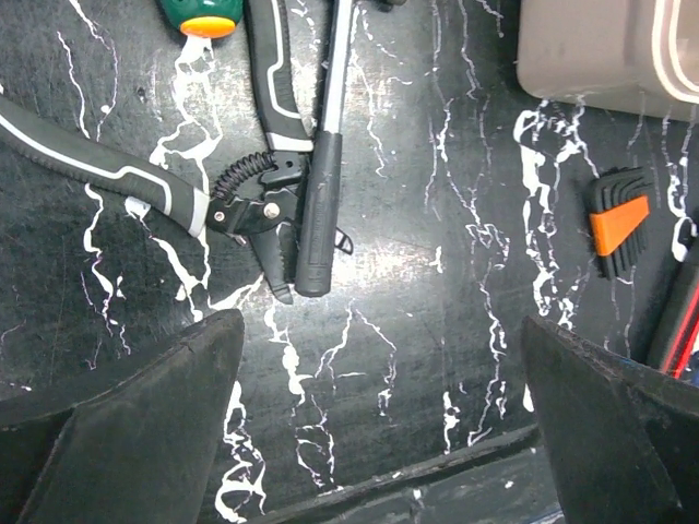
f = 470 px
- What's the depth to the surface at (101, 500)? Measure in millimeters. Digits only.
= 80
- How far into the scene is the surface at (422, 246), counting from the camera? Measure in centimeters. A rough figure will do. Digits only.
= 27
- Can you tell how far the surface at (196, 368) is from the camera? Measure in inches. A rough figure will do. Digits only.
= 5
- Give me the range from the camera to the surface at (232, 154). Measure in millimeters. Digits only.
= 229
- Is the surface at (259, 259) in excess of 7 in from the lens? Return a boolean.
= True
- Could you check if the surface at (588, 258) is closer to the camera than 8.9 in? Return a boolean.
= False
